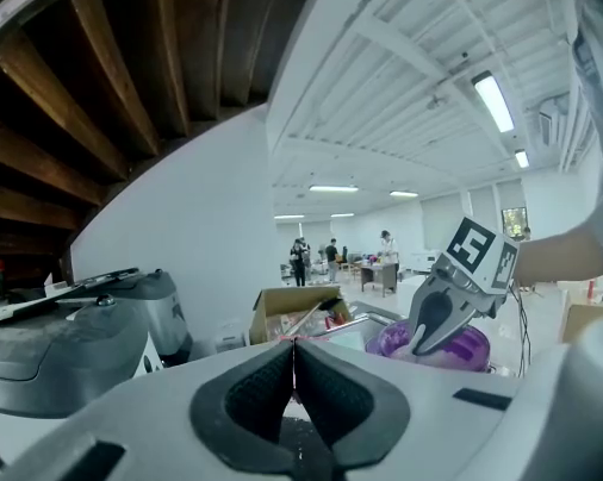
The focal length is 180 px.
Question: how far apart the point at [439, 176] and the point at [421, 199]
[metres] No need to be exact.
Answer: 1.39

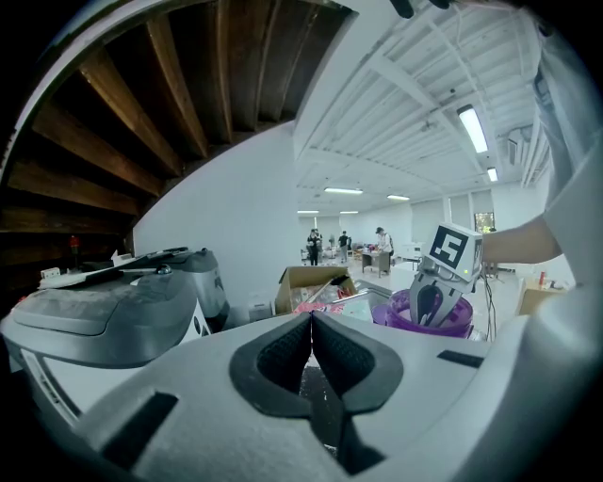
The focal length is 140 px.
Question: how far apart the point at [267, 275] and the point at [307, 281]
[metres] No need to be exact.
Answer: 0.50

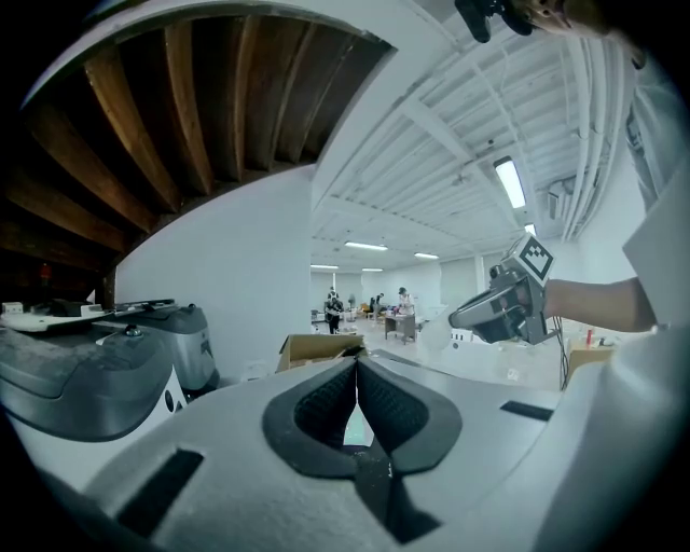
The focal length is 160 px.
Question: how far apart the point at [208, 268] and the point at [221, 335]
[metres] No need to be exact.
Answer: 0.52

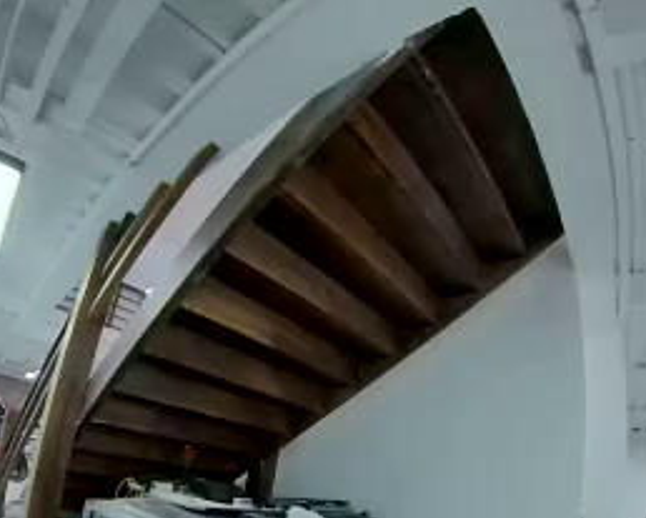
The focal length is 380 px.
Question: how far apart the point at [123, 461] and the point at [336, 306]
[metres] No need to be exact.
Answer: 1.54

